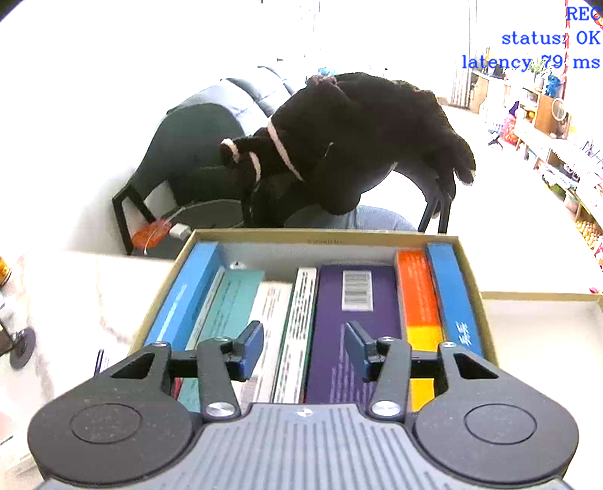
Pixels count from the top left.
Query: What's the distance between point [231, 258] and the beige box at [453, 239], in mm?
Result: Close to 193mm.
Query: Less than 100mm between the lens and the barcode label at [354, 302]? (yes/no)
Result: No
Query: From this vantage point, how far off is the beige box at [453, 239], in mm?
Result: Roughly 210mm from the viewpoint.
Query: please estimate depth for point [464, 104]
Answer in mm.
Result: 3397mm, roughly.
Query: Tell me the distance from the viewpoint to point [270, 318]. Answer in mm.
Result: 209mm, roughly.
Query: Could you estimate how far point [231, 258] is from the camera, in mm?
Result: Looks like 247mm.
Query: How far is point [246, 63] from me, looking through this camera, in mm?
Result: Estimated at 1678mm.
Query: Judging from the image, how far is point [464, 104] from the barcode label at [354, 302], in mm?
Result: Roughly 4744mm.
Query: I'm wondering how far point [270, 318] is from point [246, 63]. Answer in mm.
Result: Roughly 2143mm in a straight line.
